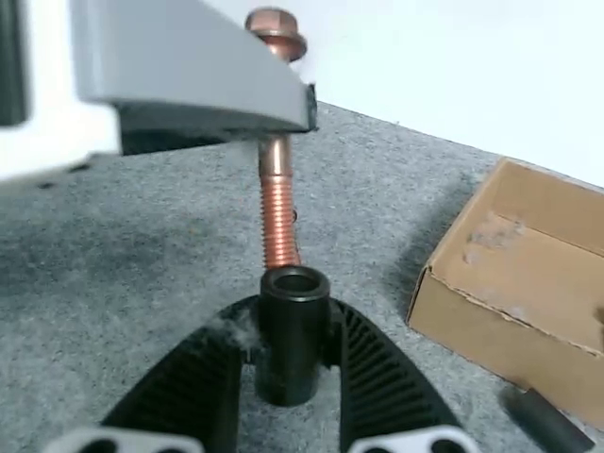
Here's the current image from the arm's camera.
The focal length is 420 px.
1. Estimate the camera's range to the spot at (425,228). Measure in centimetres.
The camera is 34.0 centimetres from the spot at (425,228).
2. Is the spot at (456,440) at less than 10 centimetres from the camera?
yep
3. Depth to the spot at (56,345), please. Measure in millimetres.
Around 233 millimetres.
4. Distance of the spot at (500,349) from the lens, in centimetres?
It's 22.6 centimetres away.
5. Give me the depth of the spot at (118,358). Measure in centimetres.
Looks like 23.0 centimetres.
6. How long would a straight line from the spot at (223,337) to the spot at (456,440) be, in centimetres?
Best guess: 5.7 centimetres.
